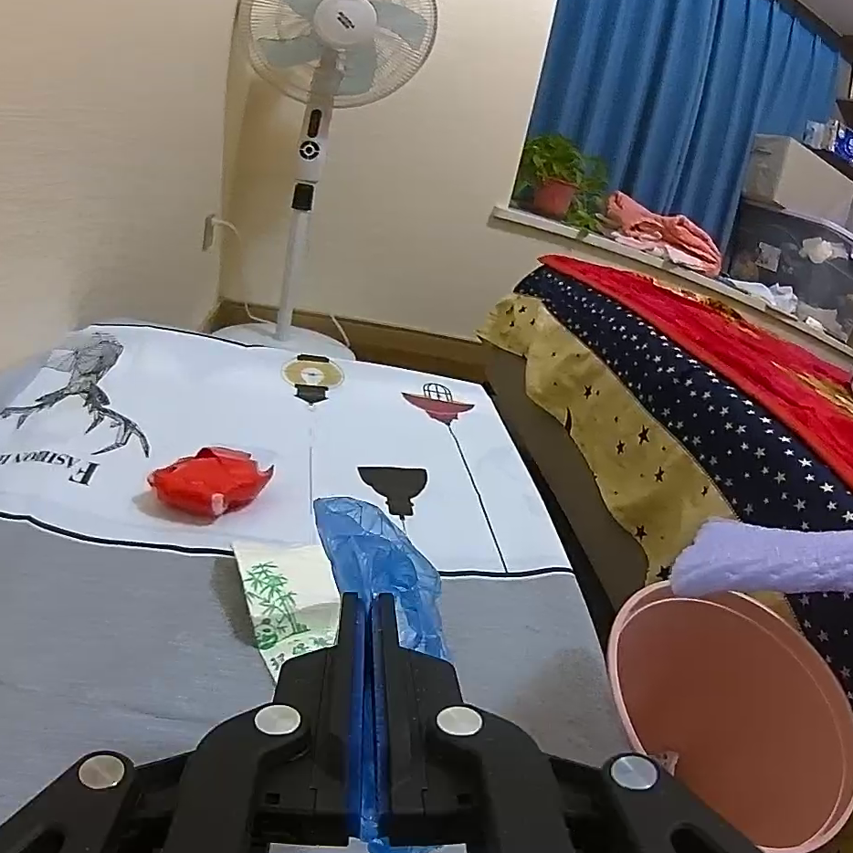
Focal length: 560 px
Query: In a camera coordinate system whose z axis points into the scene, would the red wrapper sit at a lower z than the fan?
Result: yes
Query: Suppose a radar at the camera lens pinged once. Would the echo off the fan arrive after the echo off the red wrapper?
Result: yes
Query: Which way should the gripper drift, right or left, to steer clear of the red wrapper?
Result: right
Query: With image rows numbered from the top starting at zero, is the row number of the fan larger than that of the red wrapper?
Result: no
